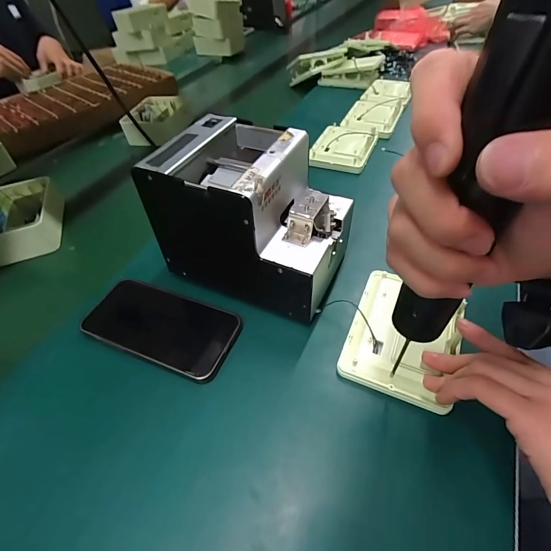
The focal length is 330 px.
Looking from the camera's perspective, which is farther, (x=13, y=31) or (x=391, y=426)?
(x=13, y=31)

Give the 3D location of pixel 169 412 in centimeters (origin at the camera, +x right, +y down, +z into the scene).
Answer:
(-9.3, 12.0, 29.1)

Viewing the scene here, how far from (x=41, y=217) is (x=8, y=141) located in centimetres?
30.6

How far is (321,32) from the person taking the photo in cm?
125.0

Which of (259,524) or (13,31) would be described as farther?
(13,31)

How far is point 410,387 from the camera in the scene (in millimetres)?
286

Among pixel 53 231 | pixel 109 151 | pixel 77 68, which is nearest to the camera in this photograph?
pixel 53 231

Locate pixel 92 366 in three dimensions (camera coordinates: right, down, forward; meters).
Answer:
(-0.182, 0.091, 0.330)

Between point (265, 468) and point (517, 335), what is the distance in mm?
210

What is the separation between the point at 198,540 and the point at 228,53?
1.201 m

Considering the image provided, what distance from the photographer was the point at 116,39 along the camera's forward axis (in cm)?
102.4

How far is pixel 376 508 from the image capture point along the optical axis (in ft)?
0.803

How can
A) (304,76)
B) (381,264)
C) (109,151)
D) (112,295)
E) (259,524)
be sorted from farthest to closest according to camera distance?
(304,76) → (109,151) → (381,264) → (112,295) → (259,524)

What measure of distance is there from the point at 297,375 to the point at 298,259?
0.110 metres

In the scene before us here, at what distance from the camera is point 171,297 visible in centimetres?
37.0

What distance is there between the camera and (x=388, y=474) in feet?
0.851

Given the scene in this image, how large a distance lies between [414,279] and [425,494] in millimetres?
182

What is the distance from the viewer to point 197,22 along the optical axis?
1009mm

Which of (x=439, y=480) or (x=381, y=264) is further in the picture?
(x=381, y=264)

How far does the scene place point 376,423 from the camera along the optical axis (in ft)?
0.927

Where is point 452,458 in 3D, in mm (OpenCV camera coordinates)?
(138, 143, 259)

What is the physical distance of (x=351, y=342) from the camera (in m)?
0.320

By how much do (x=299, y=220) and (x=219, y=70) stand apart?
93.8 cm
